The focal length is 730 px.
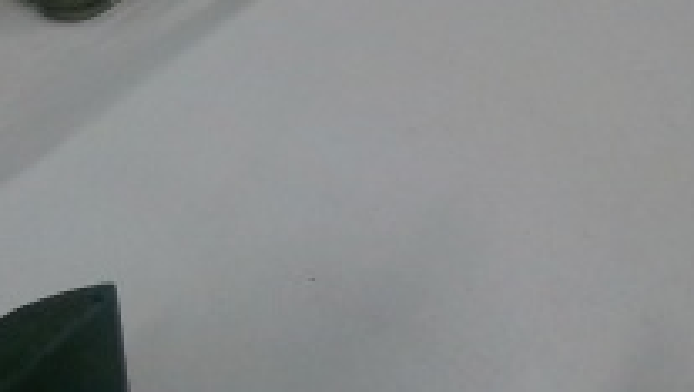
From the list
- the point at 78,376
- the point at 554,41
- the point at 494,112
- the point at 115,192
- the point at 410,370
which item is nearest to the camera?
the point at 78,376

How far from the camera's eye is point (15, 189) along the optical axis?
6.65 inches

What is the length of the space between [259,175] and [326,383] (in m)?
0.06

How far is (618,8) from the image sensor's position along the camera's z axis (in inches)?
8.91

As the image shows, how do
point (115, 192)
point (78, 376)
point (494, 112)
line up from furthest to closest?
point (494, 112), point (115, 192), point (78, 376)

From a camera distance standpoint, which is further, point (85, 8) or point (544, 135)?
point (85, 8)

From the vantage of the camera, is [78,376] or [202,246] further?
[202,246]

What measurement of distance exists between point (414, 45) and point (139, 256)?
9.9 centimetres

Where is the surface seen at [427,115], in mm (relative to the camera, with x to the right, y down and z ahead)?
(21, -20, 190)

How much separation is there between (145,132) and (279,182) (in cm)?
3.6

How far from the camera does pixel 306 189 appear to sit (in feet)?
0.56

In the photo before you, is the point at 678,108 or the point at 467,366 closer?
the point at 467,366

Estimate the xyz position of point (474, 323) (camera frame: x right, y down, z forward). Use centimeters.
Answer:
(2.6, 2.6, 14.7)

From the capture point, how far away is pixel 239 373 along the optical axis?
5.44 inches

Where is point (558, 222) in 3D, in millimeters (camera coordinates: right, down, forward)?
(49, 6, 166)

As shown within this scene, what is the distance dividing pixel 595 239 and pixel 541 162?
0.085ft

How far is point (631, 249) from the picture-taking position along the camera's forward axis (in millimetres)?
161

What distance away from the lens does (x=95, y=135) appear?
18.1 cm

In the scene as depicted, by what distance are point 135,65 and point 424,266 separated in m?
0.10

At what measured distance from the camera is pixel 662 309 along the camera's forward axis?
149 mm

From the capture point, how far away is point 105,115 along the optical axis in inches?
7.33

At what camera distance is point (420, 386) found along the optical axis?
0.14 m
